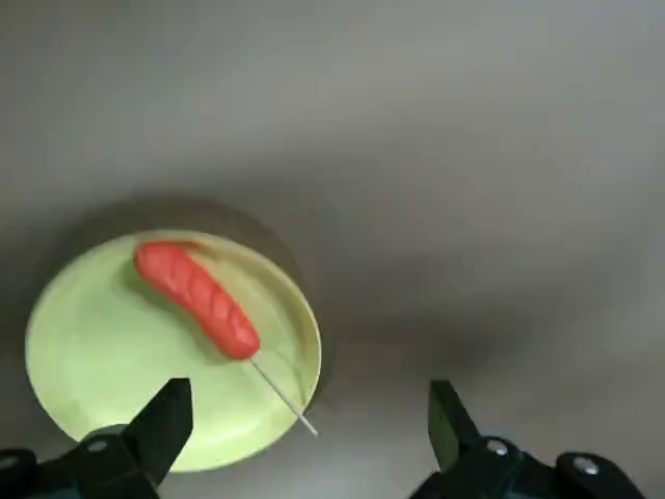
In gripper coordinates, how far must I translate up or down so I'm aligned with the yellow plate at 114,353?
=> 3.2 cm down
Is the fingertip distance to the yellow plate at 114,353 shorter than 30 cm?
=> Yes
